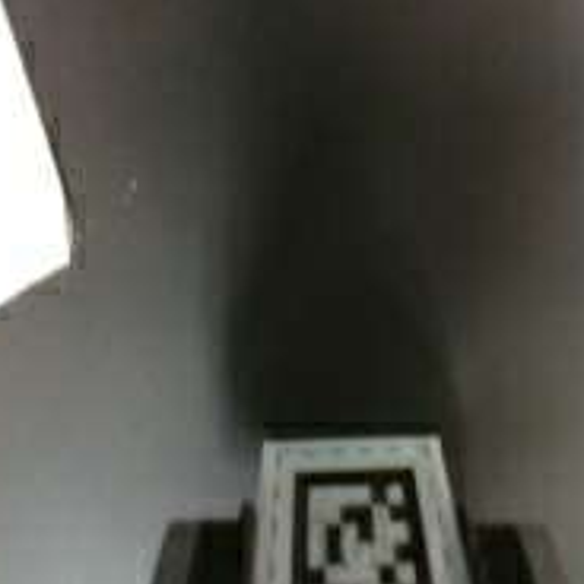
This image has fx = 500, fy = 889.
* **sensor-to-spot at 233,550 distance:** 6.7 cm.
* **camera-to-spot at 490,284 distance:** 8.1 cm.
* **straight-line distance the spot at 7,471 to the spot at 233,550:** 5.0 cm.
